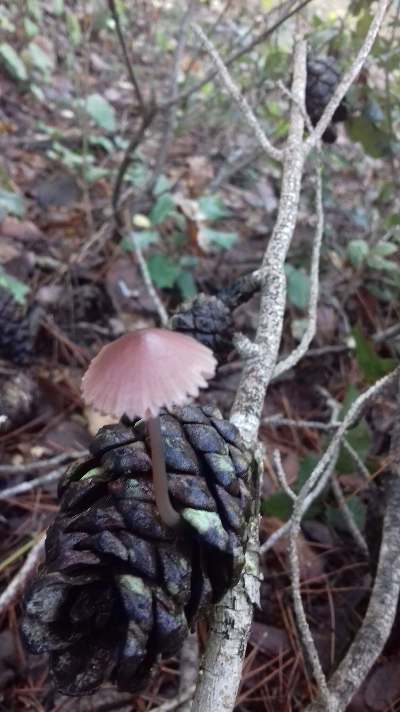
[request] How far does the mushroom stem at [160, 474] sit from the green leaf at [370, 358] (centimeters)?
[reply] approx 17.3cm
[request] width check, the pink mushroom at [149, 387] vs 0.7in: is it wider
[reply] yes
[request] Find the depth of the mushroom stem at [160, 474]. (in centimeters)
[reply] It's roughly 15.2cm from the lens.
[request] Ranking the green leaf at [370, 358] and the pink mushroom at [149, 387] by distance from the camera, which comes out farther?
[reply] the green leaf
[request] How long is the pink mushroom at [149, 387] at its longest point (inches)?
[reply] That's around 1.8in.
